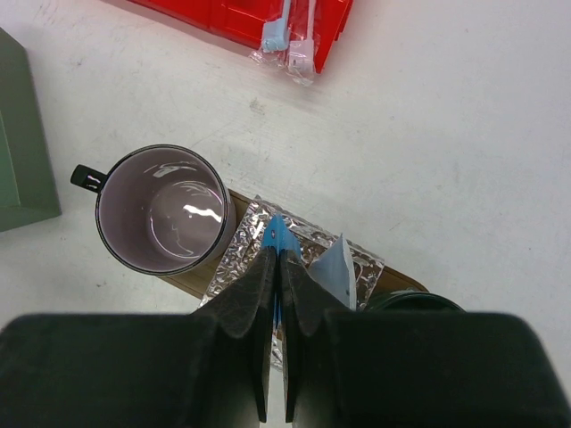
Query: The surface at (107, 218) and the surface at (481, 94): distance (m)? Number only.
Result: 0.378
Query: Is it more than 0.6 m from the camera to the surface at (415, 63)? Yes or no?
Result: no
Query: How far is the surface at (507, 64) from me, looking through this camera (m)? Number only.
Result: 0.373
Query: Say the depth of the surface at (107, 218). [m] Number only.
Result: 0.241
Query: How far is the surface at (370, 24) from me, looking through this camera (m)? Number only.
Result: 0.378
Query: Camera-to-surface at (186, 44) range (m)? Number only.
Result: 0.372
